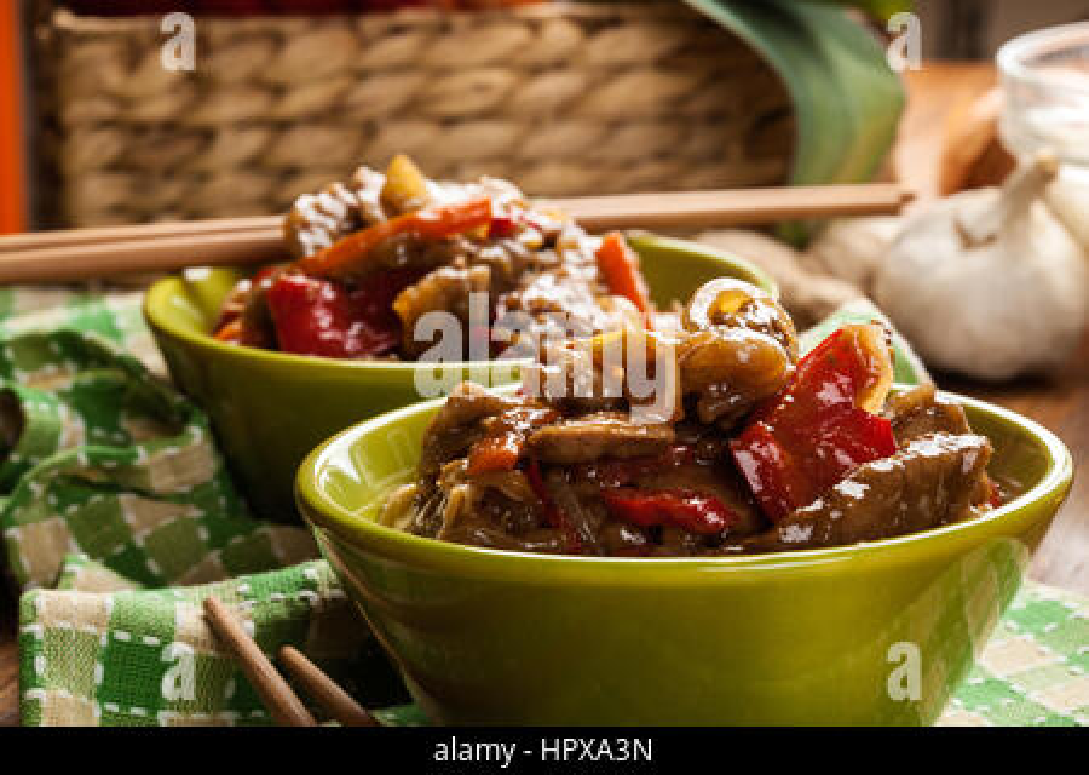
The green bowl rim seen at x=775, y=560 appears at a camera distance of 42.1 cm.
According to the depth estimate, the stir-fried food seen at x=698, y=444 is 46.7 cm from the camera.
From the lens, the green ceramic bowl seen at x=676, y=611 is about 42.0 cm away.
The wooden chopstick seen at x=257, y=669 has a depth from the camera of 48.6 cm.
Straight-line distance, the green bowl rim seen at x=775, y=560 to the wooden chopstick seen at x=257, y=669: 11.7 cm.
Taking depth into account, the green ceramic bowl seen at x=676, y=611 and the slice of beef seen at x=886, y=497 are 5.0 cm apart.
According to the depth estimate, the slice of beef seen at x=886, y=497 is 44.6 cm from the camera.
